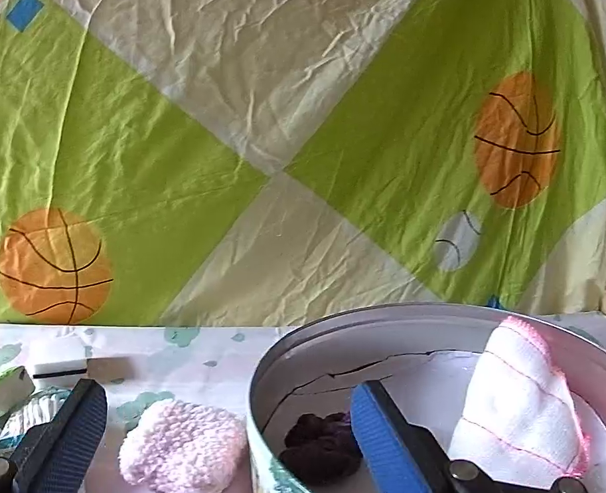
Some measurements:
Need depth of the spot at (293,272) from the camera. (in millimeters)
452 millimeters

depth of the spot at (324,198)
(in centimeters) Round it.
43 centimeters

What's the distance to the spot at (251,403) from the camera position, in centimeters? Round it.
20 centimeters

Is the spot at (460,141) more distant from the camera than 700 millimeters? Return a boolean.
False

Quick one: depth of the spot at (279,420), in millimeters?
268 millimeters

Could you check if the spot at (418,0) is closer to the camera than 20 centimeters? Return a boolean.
False

